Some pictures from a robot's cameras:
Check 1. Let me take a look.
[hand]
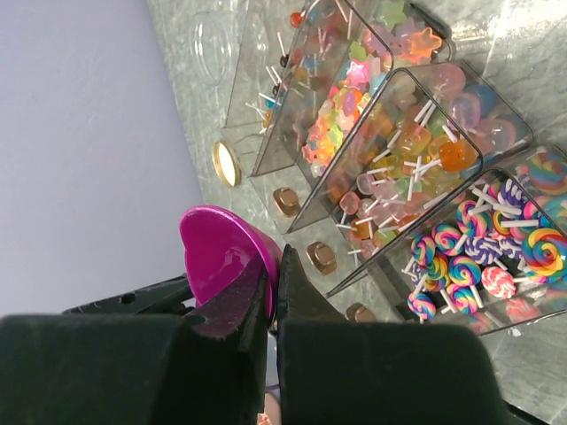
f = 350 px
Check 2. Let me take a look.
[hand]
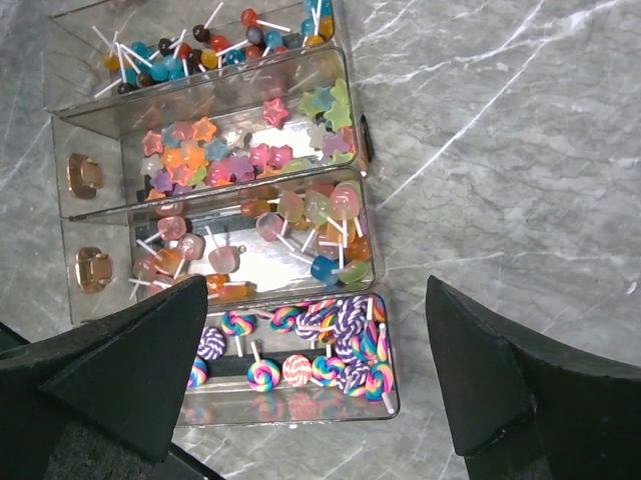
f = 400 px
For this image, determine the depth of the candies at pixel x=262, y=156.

About 32.0 cm

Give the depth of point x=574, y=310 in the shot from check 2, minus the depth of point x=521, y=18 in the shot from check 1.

7.1 cm

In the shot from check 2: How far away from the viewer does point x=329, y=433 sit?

About 30.5 cm

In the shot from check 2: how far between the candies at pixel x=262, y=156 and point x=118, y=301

About 17.8 cm

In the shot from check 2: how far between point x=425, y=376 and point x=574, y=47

About 25.5 cm

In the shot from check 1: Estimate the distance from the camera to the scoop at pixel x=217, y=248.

About 18.7 cm

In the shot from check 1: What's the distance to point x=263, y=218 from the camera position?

About 56.9 cm

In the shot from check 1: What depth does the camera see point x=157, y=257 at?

About 82.1 cm

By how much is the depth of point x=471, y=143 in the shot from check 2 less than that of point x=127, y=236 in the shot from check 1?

49.6 cm

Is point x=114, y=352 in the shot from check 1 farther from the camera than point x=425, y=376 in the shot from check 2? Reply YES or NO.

NO

